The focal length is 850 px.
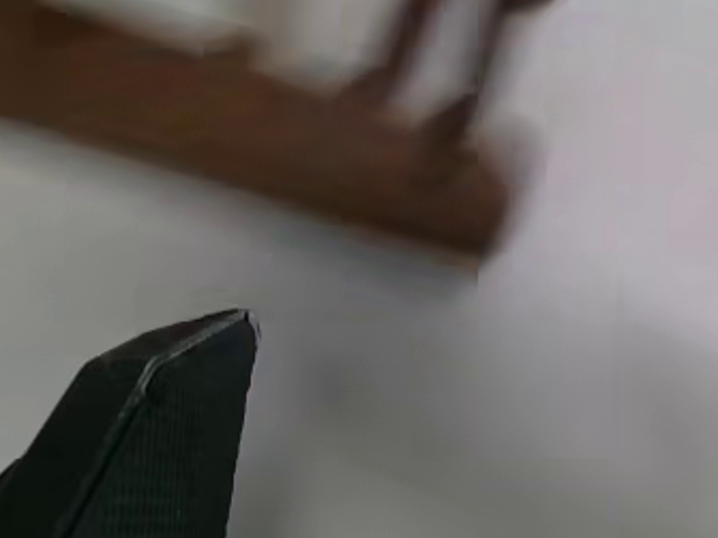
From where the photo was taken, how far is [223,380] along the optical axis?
9.4 centimetres

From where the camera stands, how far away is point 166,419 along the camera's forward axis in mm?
78

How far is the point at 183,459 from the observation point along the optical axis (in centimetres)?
8.1

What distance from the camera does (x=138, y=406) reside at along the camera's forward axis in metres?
0.074

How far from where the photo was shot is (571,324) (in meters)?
0.168

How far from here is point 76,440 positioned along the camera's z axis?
7.1 cm

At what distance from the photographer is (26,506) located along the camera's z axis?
6.5 centimetres
